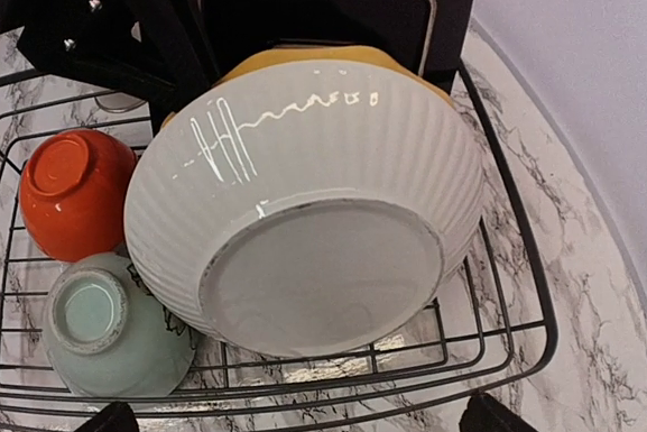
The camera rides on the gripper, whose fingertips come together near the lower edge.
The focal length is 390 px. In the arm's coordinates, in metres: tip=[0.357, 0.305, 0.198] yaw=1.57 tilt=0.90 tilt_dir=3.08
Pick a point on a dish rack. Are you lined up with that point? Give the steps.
Dish rack: at (238, 393)
Spot straight below the gripper: (280, 407)
Gap right in the picture: about -0.031 m
Gap up in the picture: about 0.010 m
Picture right, in the arm's axes = (cos(yaw), sin(yaw)) = (cos(1.57), sin(1.57)) = (0.001, 1.000)
Picture up, in the arm's axes = (-sin(yaw), cos(yaw)) = (-1.000, 0.001)
Move = gap right * picture right + gap up * picture up = -0.031 * (0.001, 1.000) + 0.010 * (-1.000, 0.001) = (-0.010, -0.031) m
New position = tip + move = (0.357, 0.305) + (-0.010, -0.031) = (0.347, 0.274) m
Distance to move = sqrt((-0.010)^2 + (-0.031)^2) = 0.033 m
Lined up (within 0.02 m)? 0.033 >= 0.02, so no
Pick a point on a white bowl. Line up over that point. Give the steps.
White bowl: at (302, 208)
Spot straight below the gripper: (280, 407)
Gap right in the picture: about 0.003 m
Gap up in the picture: about 0.077 m
Picture right, in the arm's axes = (cos(yaw), sin(yaw)) = (cos(1.57), sin(1.57)) = (0.001, 1.000)
Picture up, in the arm's axes = (-sin(yaw), cos(yaw)) = (-1.000, 0.001)
Move = gap right * picture right + gap up * picture up = 0.003 * (0.001, 1.000) + 0.077 * (-1.000, 0.001) = (-0.077, 0.003) m
New position = tip + move = (0.357, 0.305) + (-0.077, 0.003) = (0.280, 0.308) m
Distance to move = sqrt((-0.077)^2 + 0.003^2) = 0.077 m
Lined up already (within 0.02 m)? 0.077 >= 0.02, so no
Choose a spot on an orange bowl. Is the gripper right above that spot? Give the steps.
Orange bowl: at (75, 176)
Spot straight below the gripper: (280, 407)
Gap right in the picture: about -0.150 m
Gap up in the picture: about 0.145 m
Picture right, in the arm's axes = (cos(yaw), sin(yaw)) = (cos(1.57), sin(1.57)) = (0.001, 1.000)
Picture up, in the arm's axes = (-sin(yaw), cos(yaw)) = (-1.000, 0.001)
Move = gap right * picture right + gap up * picture up = -0.150 * (0.001, 1.000) + 0.145 * (-1.000, 0.001) = (-0.145, -0.150) m
New position = tip + move = (0.357, 0.305) + (-0.145, -0.150) = (0.212, 0.155) m
Distance to move = sqrt((-0.145)^2 + (-0.150)^2) = 0.209 m
Lined up (within 0.02 m)? 0.209 >= 0.02, so no
